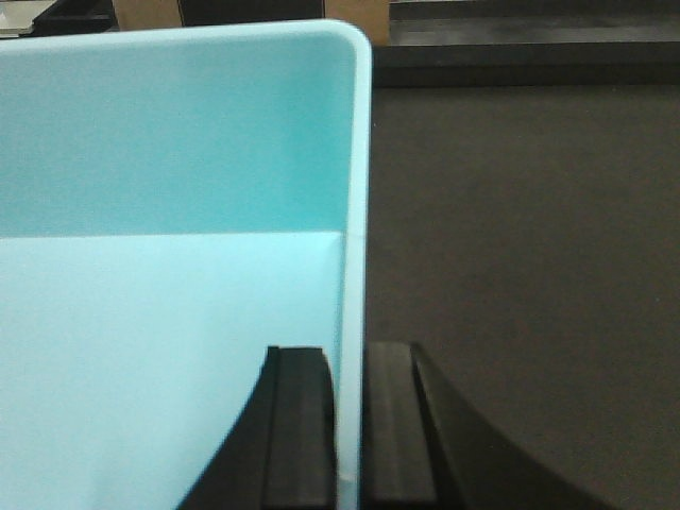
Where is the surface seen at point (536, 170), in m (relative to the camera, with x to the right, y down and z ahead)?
(0.281, -0.093, 0.748)

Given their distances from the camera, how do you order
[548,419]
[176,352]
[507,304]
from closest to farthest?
[176,352] → [548,419] → [507,304]

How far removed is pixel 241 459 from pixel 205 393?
157mm

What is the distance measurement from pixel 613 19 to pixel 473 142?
39.3 cm

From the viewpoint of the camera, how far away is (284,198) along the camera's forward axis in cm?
25.0

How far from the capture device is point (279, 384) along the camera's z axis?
0.097 m

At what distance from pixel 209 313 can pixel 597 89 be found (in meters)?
0.855

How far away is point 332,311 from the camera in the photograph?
0.247m

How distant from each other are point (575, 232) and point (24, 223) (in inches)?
23.50

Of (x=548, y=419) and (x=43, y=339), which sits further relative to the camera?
(x=548, y=419)

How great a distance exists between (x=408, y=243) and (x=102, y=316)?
46.2 centimetres

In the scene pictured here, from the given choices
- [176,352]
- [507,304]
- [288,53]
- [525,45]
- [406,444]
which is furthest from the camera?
[525,45]

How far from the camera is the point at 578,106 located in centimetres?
85.3

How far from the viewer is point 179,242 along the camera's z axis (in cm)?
26.4

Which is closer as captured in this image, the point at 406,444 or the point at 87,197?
the point at 406,444

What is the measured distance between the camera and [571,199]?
27.57 inches

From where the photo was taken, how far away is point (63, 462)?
8.44 inches

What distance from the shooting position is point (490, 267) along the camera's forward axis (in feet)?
2.044

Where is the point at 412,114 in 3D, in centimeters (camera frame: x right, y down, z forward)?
(12.4, -20.1, 86.6)

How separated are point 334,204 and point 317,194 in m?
0.011

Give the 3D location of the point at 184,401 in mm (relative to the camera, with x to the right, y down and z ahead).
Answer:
(-64, 69, 224)

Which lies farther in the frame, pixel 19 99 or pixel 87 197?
pixel 87 197

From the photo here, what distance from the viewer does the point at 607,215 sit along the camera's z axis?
675mm
